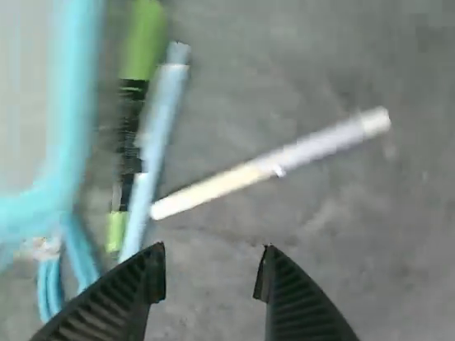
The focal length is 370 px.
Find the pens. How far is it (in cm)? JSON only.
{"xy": [151, 156], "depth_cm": 21.1}
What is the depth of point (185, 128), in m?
0.21
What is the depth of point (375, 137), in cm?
21.4
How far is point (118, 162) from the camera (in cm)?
22.0
